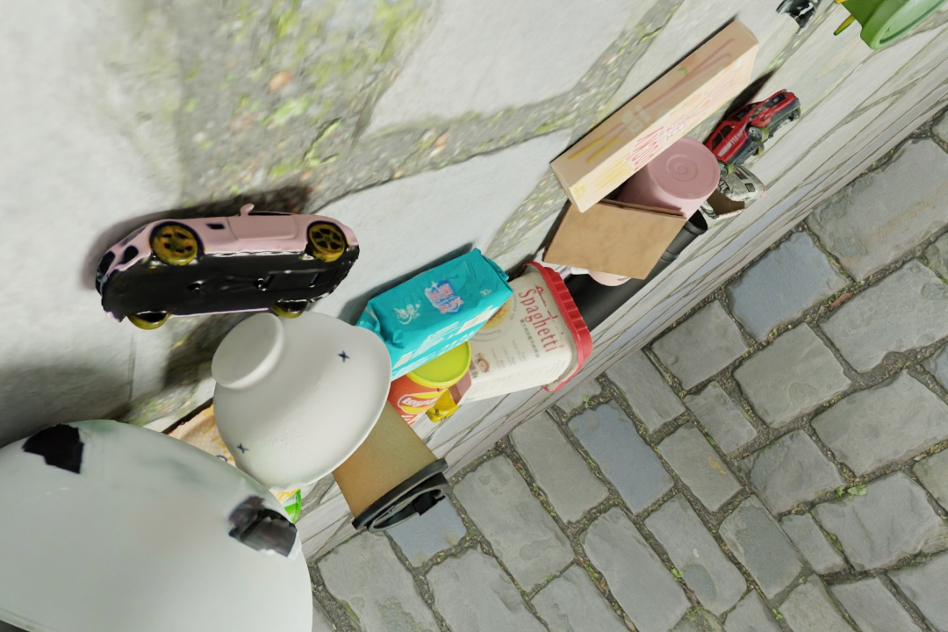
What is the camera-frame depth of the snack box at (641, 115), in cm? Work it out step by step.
Opposite edges: (564, 190), (756, 37)
Actual size across the view ≈ 18.0 cm
Apparent size = √((756 - 564)² + (190 - 37)²) = 246 px
Focal length ≈ 810 px
Depth = focal length × actual size / apparent size = 810 × 18.0 / 246 = 59.3 cm
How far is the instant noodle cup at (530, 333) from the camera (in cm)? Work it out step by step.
Opposite edges: (552, 269), (457, 404)
Actual size across the view ≈ 16.0 cm
Apparent size = √((552 - 457)² + (404 - 269)²) = 165 px
Depth = focal length × actual size / apparent size = 810 × 16.0 / 165 = 78.5 cm
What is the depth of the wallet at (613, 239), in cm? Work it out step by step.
Opposite edges: (542, 260), (685, 218)
Actual size across the view ≈ 13.5 cm
Apparent size = √((685 - 542)² + (260 - 218)²) = 149 px
Depth = focal length × actual size / apparent size = 810 × 13.5 / 149 = 73.4 cm
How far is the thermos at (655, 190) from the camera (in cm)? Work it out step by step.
Opposite edges: (704, 144), (594, 277)
Actual size across the view ≈ 16.5 cm
Apparent size = √((704 - 594)² + (277 - 144)²) = 173 px
Depth = focal length × actual size / apparent size = 810 × 16.5 / 173 = 77.3 cm
